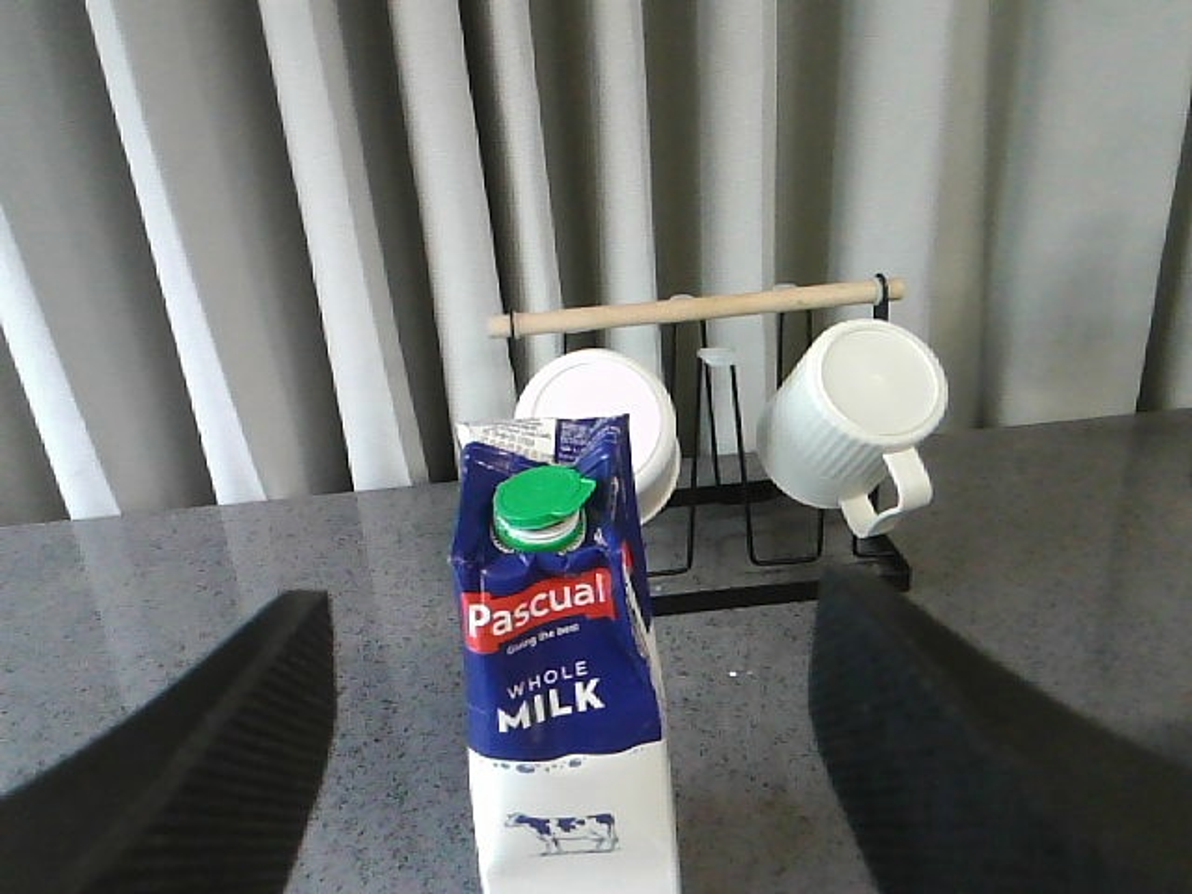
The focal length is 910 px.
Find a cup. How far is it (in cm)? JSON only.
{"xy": [842, 427], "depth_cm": 46.2}
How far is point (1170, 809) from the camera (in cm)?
6.6
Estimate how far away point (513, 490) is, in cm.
29.7
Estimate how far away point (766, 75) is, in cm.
61.0
